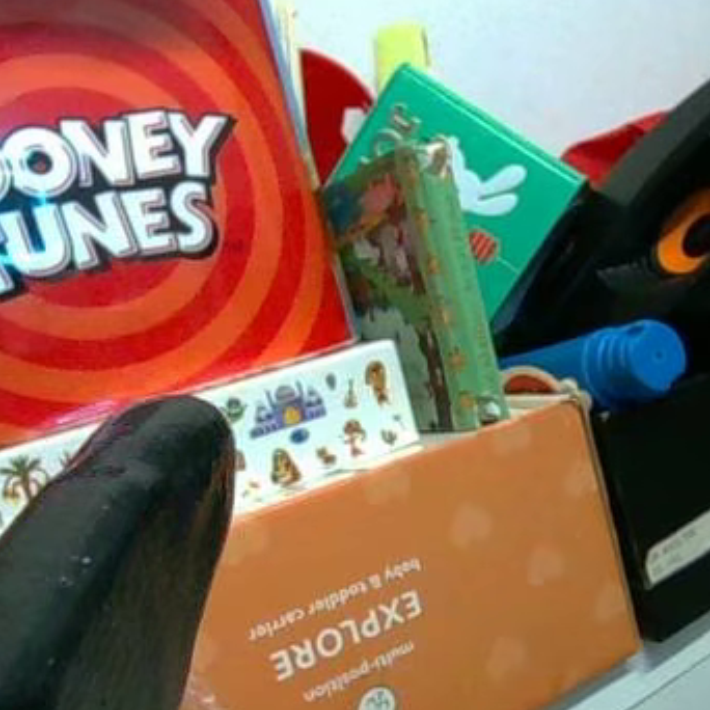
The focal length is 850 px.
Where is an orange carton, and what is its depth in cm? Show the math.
Pixel: (395, 613)
Edge pixels: (226, 707), (605, 500)
Size in pixels = sqrt((605 - 226)**2 + (707 - 500)**2) = 432 px
Real size ~ 19.5 cm
Depth = focal length * real size / size in pixels = 850 * 19.5 / 432 = 38.4 cm
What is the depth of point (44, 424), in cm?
35.1
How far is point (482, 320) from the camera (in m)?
0.395
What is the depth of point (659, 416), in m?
0.425
